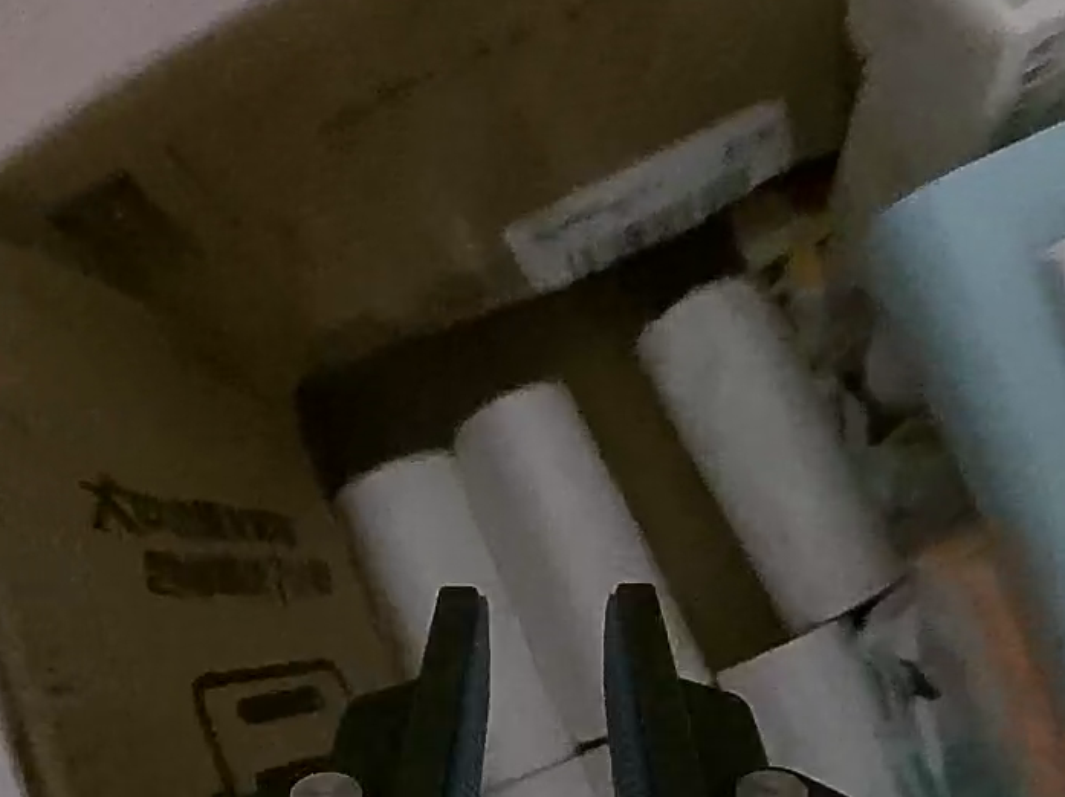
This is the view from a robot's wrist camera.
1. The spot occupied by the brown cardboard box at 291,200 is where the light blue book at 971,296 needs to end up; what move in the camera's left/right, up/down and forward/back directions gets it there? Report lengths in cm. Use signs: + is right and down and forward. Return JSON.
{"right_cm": -12.2, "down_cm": -2.1, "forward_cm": 3.7}
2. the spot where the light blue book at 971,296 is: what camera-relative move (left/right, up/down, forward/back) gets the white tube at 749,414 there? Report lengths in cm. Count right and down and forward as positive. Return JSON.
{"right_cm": 1.5, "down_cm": -2.5, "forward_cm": -10.4}
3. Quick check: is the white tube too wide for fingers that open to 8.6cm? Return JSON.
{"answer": false}
